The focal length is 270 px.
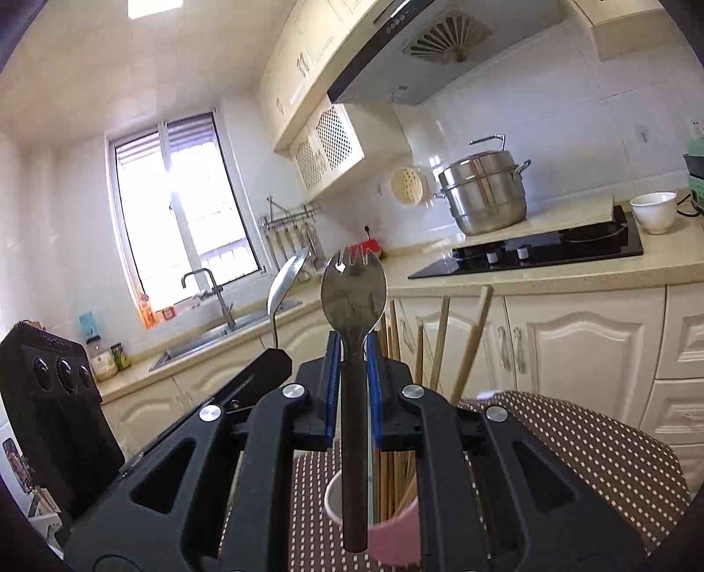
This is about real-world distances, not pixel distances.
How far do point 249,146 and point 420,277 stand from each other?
4.533 ft

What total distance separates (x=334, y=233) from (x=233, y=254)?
0.675 m

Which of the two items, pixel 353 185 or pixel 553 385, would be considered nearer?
pixel 553 385

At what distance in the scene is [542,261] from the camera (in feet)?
1.696

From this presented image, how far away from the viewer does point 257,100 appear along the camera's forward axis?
1.536 metres

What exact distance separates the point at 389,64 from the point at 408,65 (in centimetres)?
8.6

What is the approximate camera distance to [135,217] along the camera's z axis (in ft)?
4.156

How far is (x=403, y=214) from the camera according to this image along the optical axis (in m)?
1.473

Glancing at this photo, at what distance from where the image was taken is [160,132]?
1307mm

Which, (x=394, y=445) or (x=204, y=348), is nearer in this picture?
(x=394, y=445)

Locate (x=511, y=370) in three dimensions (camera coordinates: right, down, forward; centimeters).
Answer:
(40.8, 25.7, 58.5)

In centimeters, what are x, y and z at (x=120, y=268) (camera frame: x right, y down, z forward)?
(-133.2, -2.0, 112.3)

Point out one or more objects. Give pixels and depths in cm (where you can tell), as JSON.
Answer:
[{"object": "dotted tablecloth", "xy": [585, 445]}, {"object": "spork", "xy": [354, 295], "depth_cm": 13.0}, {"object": "pink cup", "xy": [392, 533]}]

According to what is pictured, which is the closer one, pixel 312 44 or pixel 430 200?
pixel 312 44

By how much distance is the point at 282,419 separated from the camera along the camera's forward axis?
0.066 metres

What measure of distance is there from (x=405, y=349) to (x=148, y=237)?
1576 mm

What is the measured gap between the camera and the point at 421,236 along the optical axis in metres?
1.431

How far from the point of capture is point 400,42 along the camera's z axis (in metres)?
0.559
